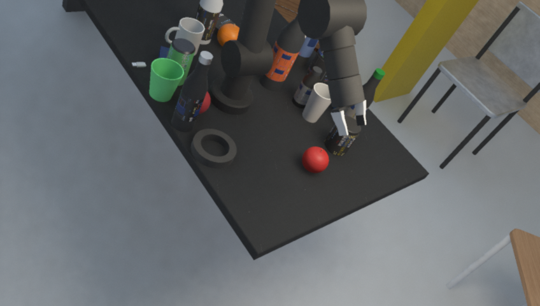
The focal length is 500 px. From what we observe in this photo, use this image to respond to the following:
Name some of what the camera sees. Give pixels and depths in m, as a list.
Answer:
- mug [184,34]: 1.455 m
- bottle [306,87]: 1.491 m
- jar [342,142]: 1.413 m

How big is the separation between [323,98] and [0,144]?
1.298 metres

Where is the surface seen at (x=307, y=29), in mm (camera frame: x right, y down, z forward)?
(78, -252, 1018)

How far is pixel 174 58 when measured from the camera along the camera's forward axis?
1329 millimetres

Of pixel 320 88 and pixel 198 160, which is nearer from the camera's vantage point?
pixel 198 160

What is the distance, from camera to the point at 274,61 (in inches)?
58.34

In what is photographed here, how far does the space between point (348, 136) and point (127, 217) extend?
0.975m

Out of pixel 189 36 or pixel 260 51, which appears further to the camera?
pixel 189 36

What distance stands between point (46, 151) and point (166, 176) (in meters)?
0.482

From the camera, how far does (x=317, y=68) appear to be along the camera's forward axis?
1.475 meters

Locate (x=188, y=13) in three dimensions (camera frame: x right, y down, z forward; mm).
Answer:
(-275, -470, 1669)

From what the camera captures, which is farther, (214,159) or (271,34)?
(271,34)

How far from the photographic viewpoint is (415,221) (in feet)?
8.256

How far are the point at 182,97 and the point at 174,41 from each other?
19.7 cm

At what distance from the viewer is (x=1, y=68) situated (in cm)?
218.1

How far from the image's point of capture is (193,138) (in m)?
1.254

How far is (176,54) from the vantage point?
1319 millimetres

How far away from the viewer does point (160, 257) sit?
1854mm
